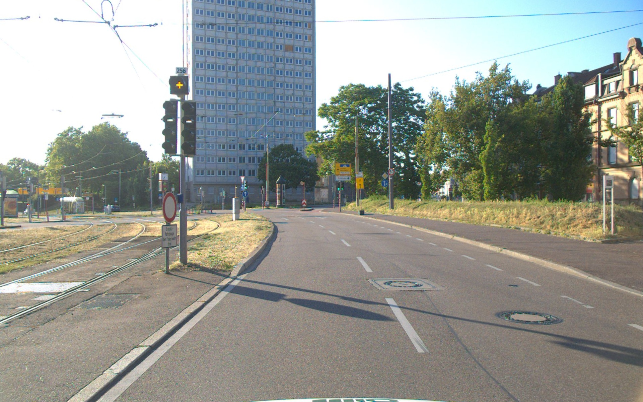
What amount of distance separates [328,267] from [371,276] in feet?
5.08

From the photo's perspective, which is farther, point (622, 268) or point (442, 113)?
point (442, 113)

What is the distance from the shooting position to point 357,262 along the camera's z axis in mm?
13232

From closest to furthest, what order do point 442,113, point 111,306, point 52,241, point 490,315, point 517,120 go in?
1. point 490,315
2. point 111,306
3. point 52,241
4. point 517,120
5. point 442,113

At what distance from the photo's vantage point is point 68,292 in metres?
8.90

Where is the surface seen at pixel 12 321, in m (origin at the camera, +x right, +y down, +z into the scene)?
(-3.94, 1.47, 6.77)

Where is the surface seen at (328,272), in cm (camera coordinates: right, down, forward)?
(2, 150, 1146)

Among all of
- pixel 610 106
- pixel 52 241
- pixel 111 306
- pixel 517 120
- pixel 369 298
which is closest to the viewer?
pixel 111 306

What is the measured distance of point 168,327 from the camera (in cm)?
642

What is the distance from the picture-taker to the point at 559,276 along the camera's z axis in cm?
1113

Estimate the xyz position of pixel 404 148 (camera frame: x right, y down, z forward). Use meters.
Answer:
(10.76, -6.52, 75.00)

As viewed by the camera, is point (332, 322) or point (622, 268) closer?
point (332, 322)

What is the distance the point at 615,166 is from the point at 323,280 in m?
52.8

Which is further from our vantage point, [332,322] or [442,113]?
[442,113]

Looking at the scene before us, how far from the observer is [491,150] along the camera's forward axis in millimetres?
43443

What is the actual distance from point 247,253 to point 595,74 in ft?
205

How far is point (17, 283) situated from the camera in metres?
10.0

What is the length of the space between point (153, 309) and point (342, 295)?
290 centimetres

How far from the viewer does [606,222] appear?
1894 centimetres

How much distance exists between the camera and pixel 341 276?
10.8m

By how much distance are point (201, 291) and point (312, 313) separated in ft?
8.07

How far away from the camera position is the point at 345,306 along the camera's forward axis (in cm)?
785

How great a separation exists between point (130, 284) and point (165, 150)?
280cm
